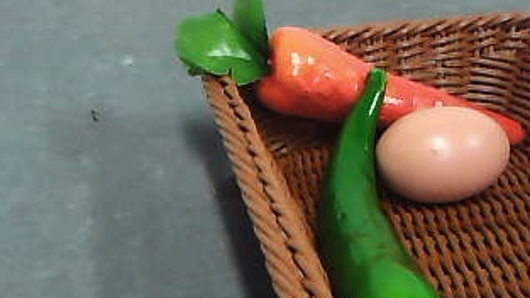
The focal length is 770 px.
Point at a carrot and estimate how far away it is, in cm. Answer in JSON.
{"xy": [317, 78], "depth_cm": 36.8}
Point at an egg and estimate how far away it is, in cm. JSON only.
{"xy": [444, 153], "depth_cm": 33.8}
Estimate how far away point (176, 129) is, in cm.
46.7
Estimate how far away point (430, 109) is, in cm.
35.8
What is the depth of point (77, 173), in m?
0.43
